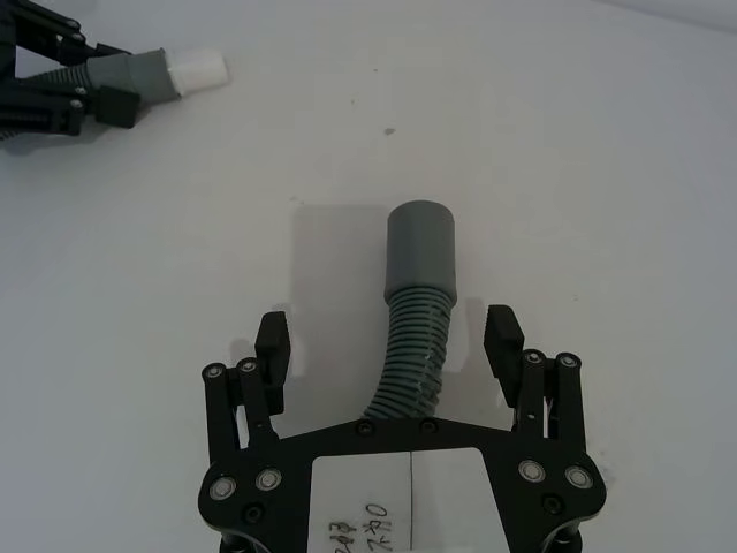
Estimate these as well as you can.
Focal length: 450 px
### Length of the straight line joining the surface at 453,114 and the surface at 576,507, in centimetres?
18.0

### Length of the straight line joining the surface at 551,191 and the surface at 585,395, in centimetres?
9.0

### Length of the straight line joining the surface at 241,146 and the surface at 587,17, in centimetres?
20.4

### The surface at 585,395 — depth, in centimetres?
16.6

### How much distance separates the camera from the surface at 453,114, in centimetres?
22.2

